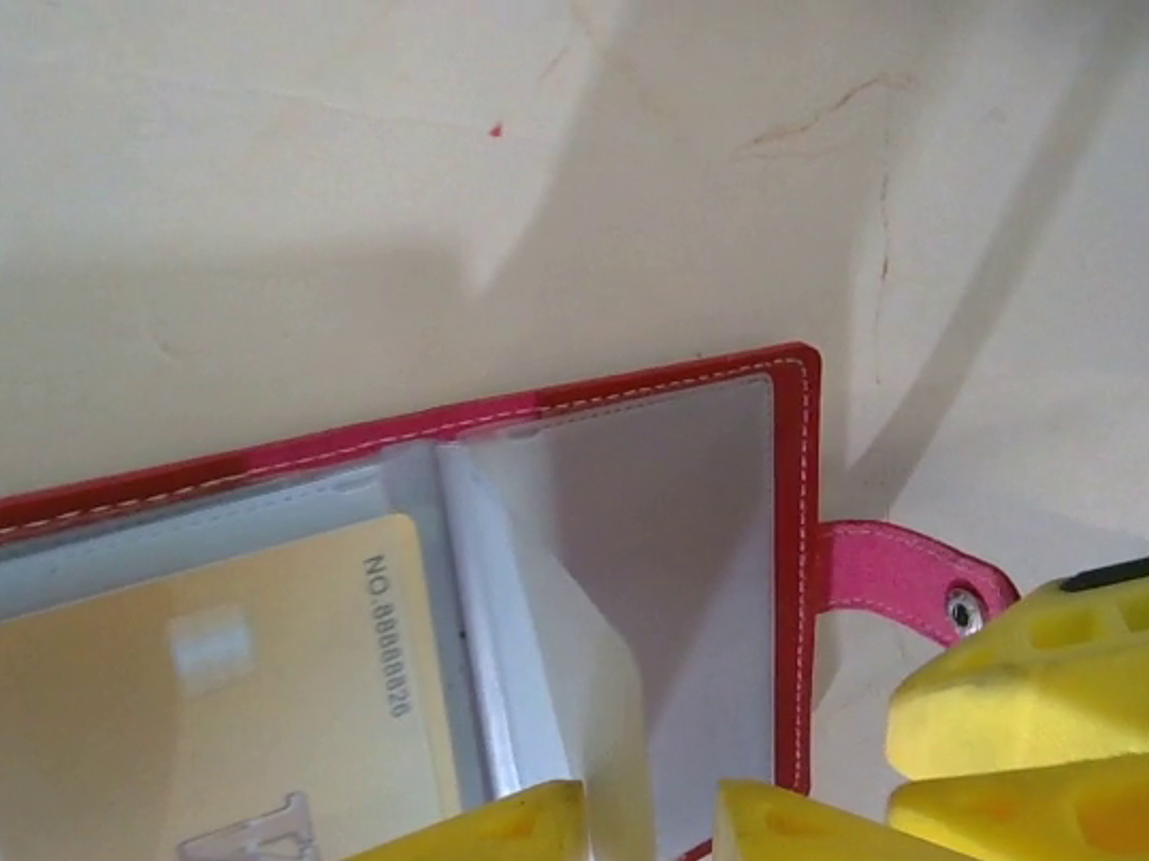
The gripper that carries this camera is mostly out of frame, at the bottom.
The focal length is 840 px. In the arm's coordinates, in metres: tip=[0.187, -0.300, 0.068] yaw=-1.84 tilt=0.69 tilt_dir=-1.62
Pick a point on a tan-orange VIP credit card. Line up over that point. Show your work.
Tan-orange VIP credit card: pixel (182, 740)
Spot straight below the gripper: (471, 678)
Gap right in the picture ≈ -0.038 m
Gap up in the picture ≈ 0.006 m, after correcting for the viewing angle (in raw pixels, the point is below the landing spot)
Picture right, in the arm's axes = (cos(yaw), sin(yaw)) = (cos(-1.84), sin(-1.84)) = (-0.266, -0.964)
Picture up, in the arm's axes = (-sin(yaw), cos(yaw)) = (0.964, -0.266)
Move = gap right × picture right + gap up × picture up = -0.038 × (-0.266, -0.964) + 0.006 × (0.964, -0.266) = (0.016, 0.035) m
Goal = tip + move = (0.187, -0.300) + (0.016, 0.035) = (0.203, -0.265) m
Length of the move = √(0.016² + 0.035²) = 0.038 m
Already lined up (within 0.02 m)? 0.038 ≥ 0.02, so no
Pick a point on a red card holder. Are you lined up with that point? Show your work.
Red card holder: pixel (883, 570)
Spot straight below the gripper: (471, 678)
Gap right in the picture ≈ 0.087 m
Gap up in the picture ≈ -0.003 m
Picture right, in the arm's axes = (cos(yaw), sin(yaw)) = (cos(-1.84), sin(-1.84)) = (-0.266, -0.964)
Picture up, in the arm's axes = (-sin(yaw), cos(yaw)) = (0.964, -0.266)
Move = gap right × picture right + gap up × picture up = 0.087 × (-0.266, -0.964) + (-0.003) × (0.964, -0.266) = (-0.026, -0.083) m
Goal = tip + move = (0.187, -0.300) + (-0.026, -0.083) = (0.161, -0.383) m
Length of the move = √((-0.026)² + (-0.083)²) = 0.087 m
Lined up (within 0.02 m)? 0.087 ≥ 0.02, so no
